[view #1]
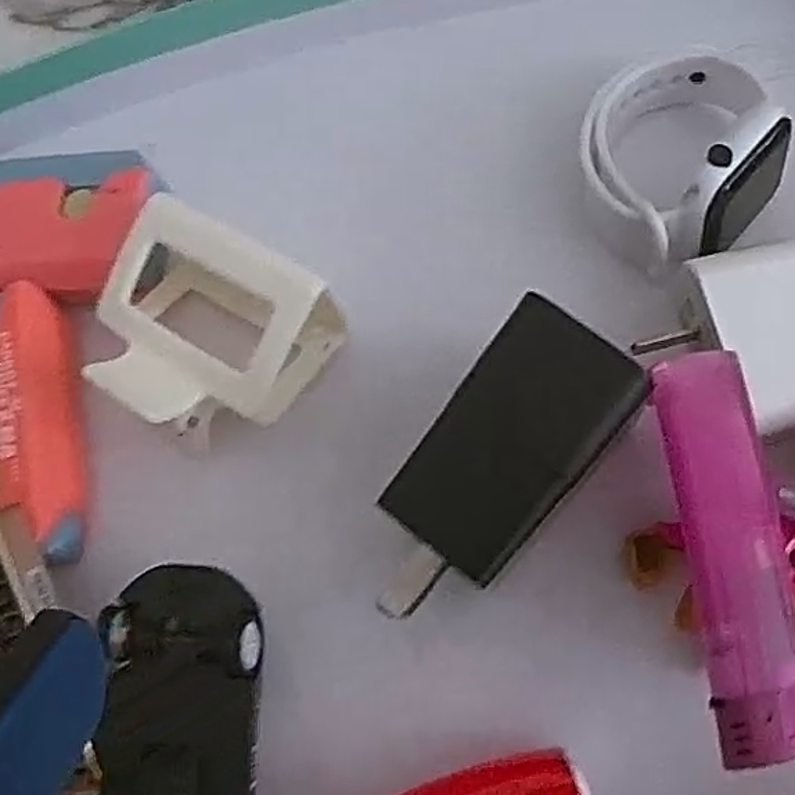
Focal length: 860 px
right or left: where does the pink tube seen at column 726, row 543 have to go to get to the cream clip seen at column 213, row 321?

left

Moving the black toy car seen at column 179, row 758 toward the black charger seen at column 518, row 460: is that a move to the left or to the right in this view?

right

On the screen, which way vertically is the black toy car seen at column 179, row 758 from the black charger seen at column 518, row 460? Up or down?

down

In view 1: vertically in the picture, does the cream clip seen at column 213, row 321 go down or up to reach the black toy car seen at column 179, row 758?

down

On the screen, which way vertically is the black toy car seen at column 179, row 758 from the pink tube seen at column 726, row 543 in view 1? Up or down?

down

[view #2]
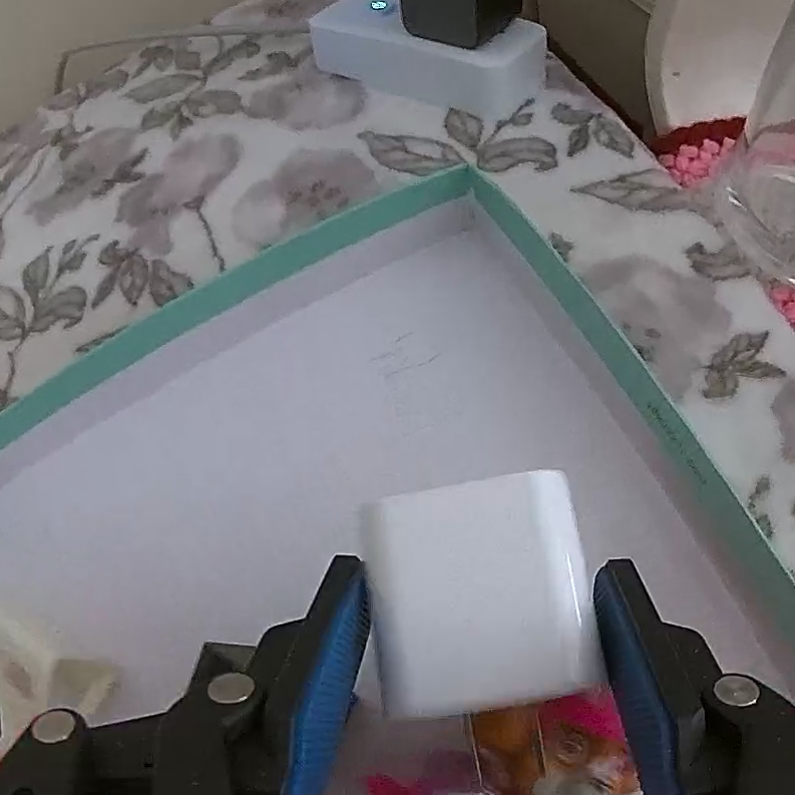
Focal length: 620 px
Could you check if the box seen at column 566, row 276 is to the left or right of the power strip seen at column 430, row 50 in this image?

right

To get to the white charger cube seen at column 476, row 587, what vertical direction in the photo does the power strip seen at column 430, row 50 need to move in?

down

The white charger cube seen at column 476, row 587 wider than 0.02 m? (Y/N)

Y

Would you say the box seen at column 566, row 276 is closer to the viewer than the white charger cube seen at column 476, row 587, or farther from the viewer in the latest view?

farther

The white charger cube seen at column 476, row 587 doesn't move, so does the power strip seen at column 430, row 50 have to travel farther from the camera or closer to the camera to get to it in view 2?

closer

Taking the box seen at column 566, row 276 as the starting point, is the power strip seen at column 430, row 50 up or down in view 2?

up

